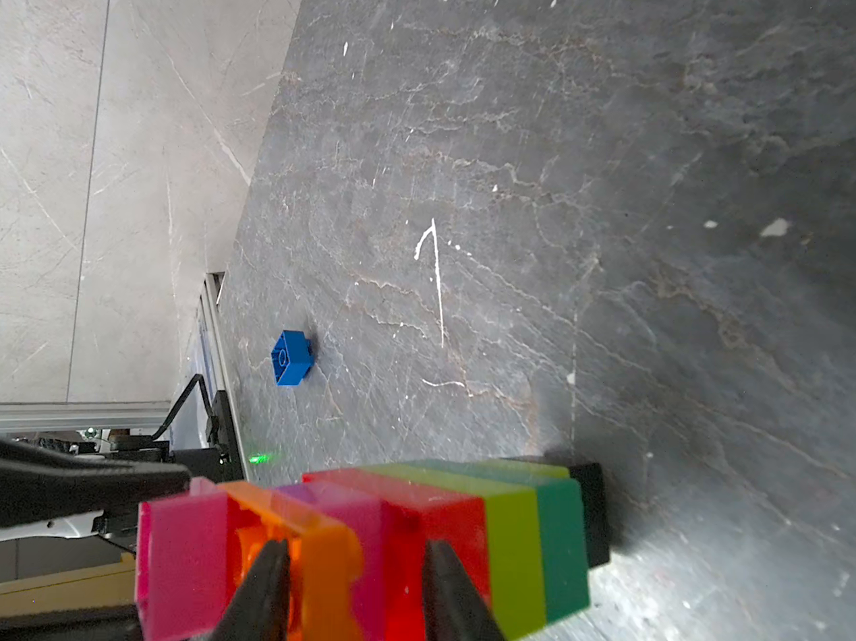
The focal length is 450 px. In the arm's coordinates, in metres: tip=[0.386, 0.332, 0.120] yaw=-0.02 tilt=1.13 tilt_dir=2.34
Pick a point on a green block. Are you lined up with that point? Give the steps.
Green block: at (510, 501)
Spot straight below the gripper: (368, 561)
Error right in the picture ≈ -0.003 m
Error up in the picture ≈ 0.006 m
Picture right, in the arm's axes = (cos(yaw), sin(yaw)) = (cos(-0.02), sin(-0.02)) = (1.000, -0.020)
Picture up, in the arm's axes = (-sin(yaw), cos(yaw)) = (0.020, 1.000)
Move = error right × picture right + error up × picture up = -0.003 × (1.000, -0.020) + 0.006 × (0.020, 1.000) = (-0.003, 0.006) m
Target = tip + move = (0.386, 0.332) + (-0.003, 0.006) = (0.383, 0.338) m
Distance to move = √((-0.003)² + 0.006²) = 0.007 m
Lined up (within 0.02 m)? 0.007 < 0.02, so yes
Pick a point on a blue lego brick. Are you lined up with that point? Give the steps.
Blue lego brick: at (290, 356)
Spot straight below the gripper: (368, 561)
Error right in the picture ≈ -0.251 m
Error up in the picture ≈ 0.070 m
Picture right, in the arm's axes = (cos(yaw), sin(yaw)) = (cos(-0.02), sin(-0.02)) = (1.000, -0.020)
Picture up, in the arm's axes = (-sin(yaw), cos(yaw)) = (0.020, 1.000)
Move = error right × picture right + error up × picture up = -0.251 × (1.000, -0.020) + 0.070 × (0.020, 1.000) = (-0.250, 0.075) m
Target = tip + move = (0.386, 0.332) + (-0.250, 0.075) = (0.136, 0.407) m
Distance to move = √((-0.250)² + 0.075²) = 0.261 m
Lined up (within 0.02 m)? 0.261 ≥ 0.02, so no
